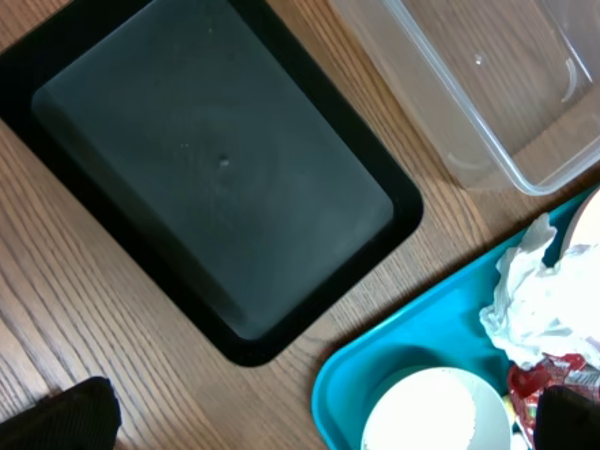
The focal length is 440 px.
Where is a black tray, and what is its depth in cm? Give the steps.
Location: (259, 211)
Edge pixels: (111, 232), (303, 52)
Apparent span = √((303 − 111)² + (232 − 52)²) = 263 px
Actual span ≈ 20.4 cm
Distance from the camera = focal length × actual span ÷ apparent span = 440 × 20.4 ÷ 263 = 34.1 cm
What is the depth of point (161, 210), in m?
0.338
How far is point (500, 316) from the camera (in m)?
0.351
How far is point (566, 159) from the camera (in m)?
0.300
